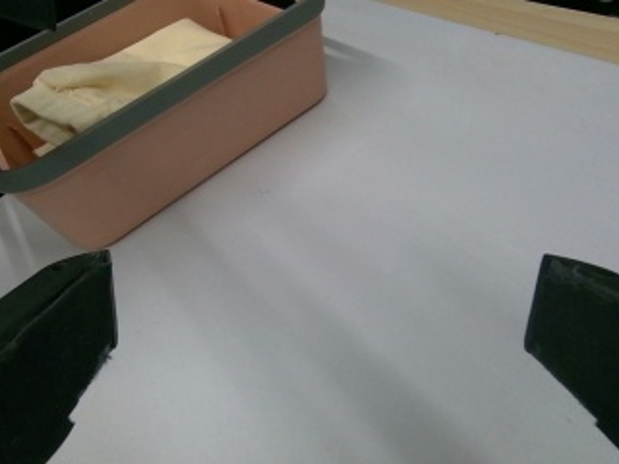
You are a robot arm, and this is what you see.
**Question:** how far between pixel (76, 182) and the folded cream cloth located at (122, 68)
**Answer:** About 14.0 centimeters.

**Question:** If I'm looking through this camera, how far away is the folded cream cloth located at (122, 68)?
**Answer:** The depth is 34.0 centimeters.

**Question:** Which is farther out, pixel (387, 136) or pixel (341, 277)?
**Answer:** My answer is pixel (387, 136).

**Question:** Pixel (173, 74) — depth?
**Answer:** It's 35.7 centimeters away.

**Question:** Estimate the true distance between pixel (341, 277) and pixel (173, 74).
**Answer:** ~23.8 centimeters

